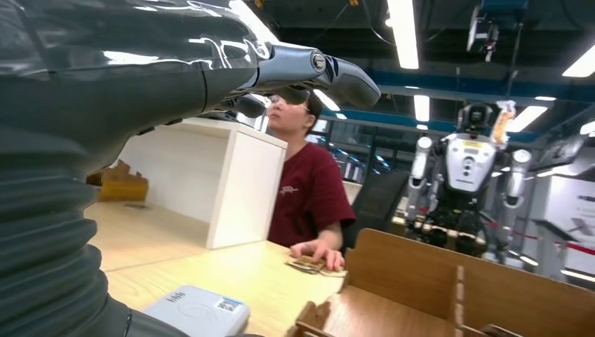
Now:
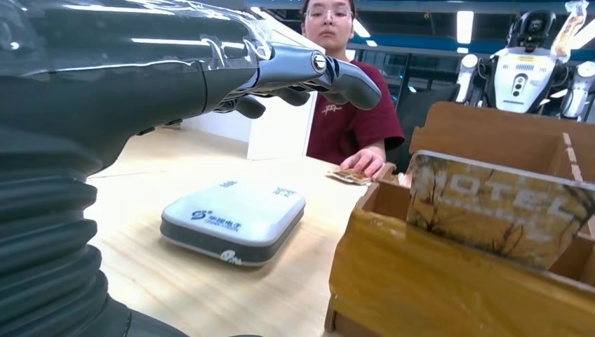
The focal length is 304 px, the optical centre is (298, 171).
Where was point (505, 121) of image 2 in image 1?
[420, 251]
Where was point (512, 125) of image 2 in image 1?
[424, 255]
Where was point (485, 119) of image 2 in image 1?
[405, 248]
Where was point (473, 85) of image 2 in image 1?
[430, 163]
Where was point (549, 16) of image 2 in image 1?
[486, 110]
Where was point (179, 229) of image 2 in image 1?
out of view
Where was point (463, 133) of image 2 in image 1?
[385, 257]
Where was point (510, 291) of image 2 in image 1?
out of view
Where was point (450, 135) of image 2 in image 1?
[375, 258]
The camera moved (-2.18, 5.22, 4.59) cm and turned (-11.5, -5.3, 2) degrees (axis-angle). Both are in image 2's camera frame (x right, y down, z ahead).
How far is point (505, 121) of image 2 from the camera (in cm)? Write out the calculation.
Same point in image 1: (420, 251)
Lens distortion: small
Without the rotation = (420, 251) rotated by (11.5, 5.3, -2) degrees = (451, 185)
Shift in y = 185 - 121 = 64 px
Pixels from centre = 185 - 171 = 14 px
Depth = (focal length · move down - pixels from centre · move ahead) / shift = (304 · 5.22 - 14 · 4.59) / 64 = (1586.88 - 64.26) / 64 = 1522.62 / 64 = 23.8 cm
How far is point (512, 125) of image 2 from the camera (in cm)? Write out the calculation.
Same point in image 1: (424, 255)
Lens distortion: small
Without the rotation = (424, 255) rotated by (11.5, 5.3, -2) degrees = (455, 189)
Shift in y = 189 - 125 = 64 px
Pixels from centre = 189 - 171 = 18 px
Depth = (focal length · move down - pixels from centre · move ahead) / shift = (304 · 5.22 - 18 · 4.59) / 64 = (1586.88 - 82.62) / 64 = 1504.26 / 64 = 23.5 cm
